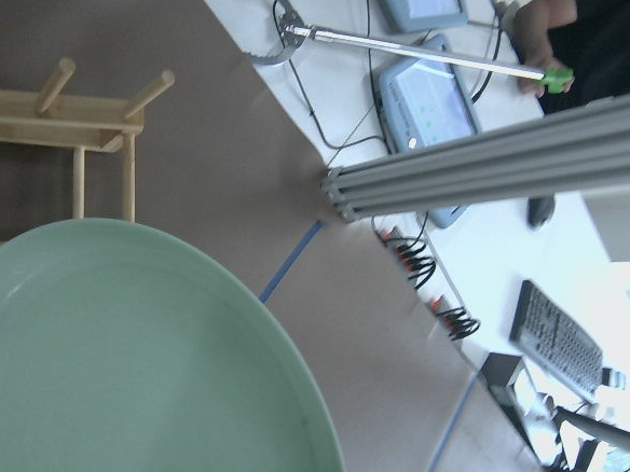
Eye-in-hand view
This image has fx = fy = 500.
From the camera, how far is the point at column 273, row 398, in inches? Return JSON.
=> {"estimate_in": 8.1}
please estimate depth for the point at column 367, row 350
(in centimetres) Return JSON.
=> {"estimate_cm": 70.9}
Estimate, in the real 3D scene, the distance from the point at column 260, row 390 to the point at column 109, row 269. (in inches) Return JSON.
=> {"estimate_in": 3.2}
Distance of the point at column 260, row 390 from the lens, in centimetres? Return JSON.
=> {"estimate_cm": 20.8}
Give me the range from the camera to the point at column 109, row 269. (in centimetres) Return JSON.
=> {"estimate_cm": 21.4}
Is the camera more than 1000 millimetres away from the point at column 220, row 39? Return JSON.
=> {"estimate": false}
